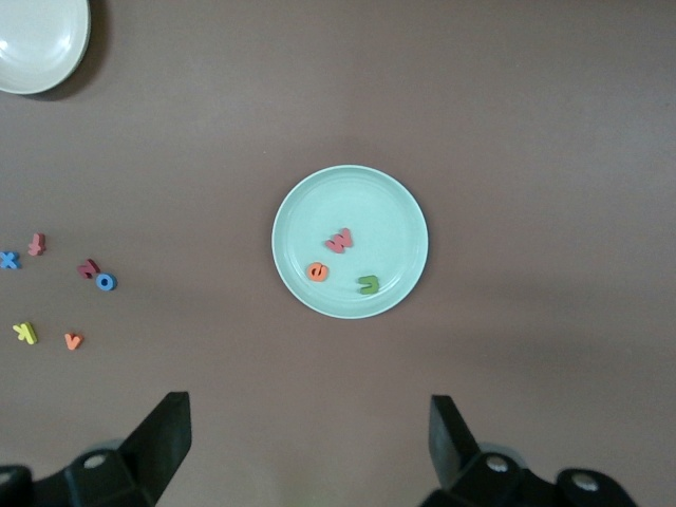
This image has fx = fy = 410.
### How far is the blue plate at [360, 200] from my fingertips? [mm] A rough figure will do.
390 millimeters.

